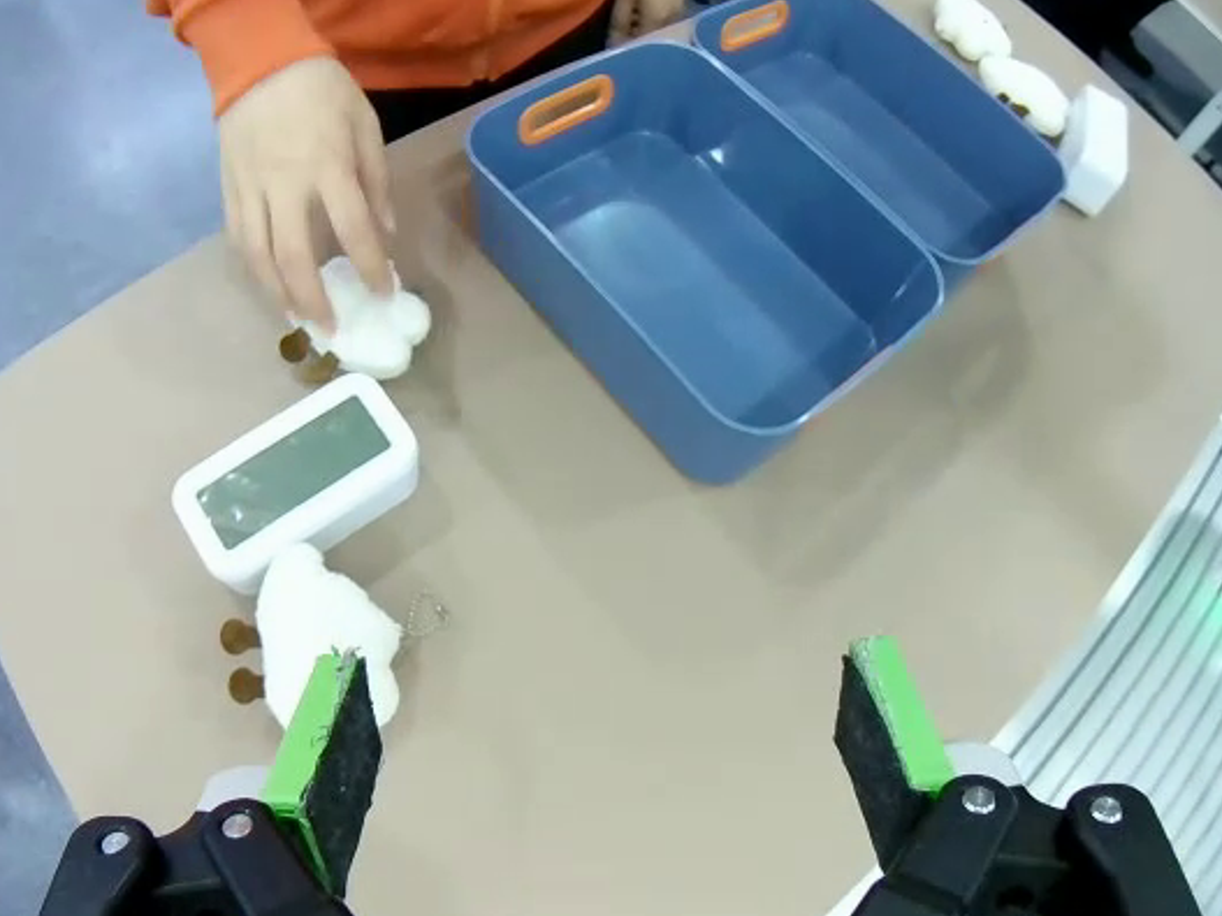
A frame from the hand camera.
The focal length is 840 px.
> What's the actual width across the blue basket at (710, 267)?
28.9 cm
> Tell me which of the blue basket at (710, 267) and the plush toy at (314, 611) is more distant from the lens.
The blue basket
> What's the length of the vector from the blue basket at (710, 267) to the plush toy at (314, 611)?
35.3 cm
